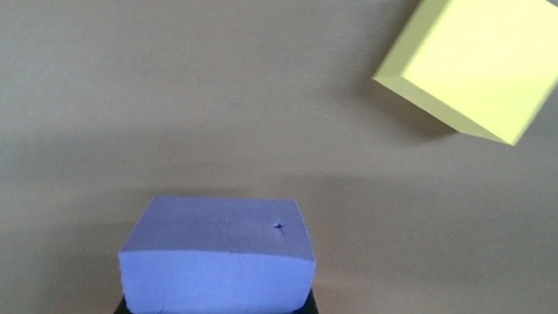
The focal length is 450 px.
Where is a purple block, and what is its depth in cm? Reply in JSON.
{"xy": [197, 256], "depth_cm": 13.5}
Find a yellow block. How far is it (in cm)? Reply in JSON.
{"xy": [486, 48], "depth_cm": 20.0}
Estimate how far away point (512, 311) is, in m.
0.275
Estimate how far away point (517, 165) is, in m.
0.265
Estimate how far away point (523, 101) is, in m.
0.202
